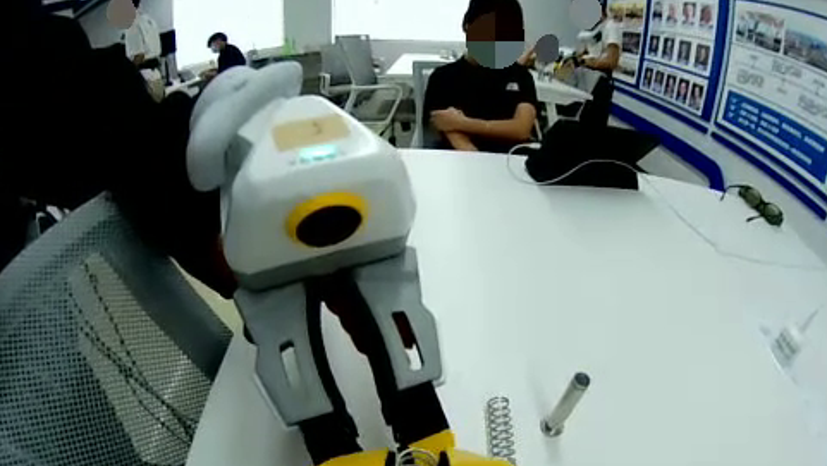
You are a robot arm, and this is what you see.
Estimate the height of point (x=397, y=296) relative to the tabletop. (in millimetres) 111
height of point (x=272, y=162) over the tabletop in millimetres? 181
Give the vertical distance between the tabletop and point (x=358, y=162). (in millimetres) 178
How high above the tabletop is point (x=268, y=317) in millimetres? 112
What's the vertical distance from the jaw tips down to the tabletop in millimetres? 90
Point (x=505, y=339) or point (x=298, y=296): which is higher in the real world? point (x=298, y=296)
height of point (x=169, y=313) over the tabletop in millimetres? 42
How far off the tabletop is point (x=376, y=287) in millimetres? 114
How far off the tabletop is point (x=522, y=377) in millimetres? 0
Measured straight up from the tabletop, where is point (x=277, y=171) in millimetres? 179
